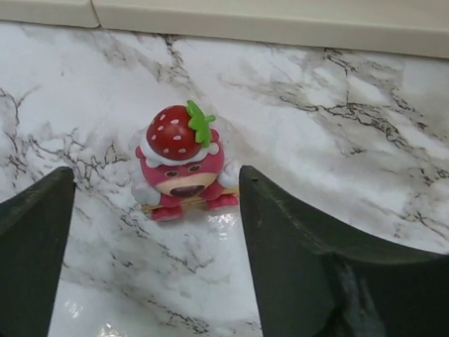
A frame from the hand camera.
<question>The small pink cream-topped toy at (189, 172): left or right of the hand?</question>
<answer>Right</answer>
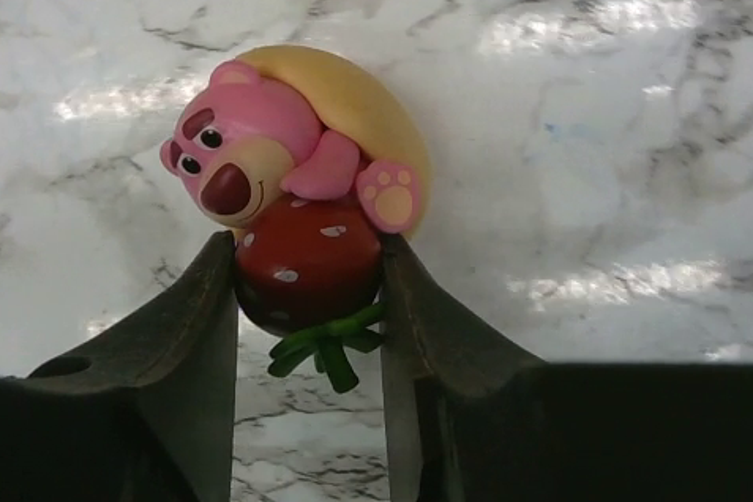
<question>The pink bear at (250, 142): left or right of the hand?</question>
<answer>Left</answer>
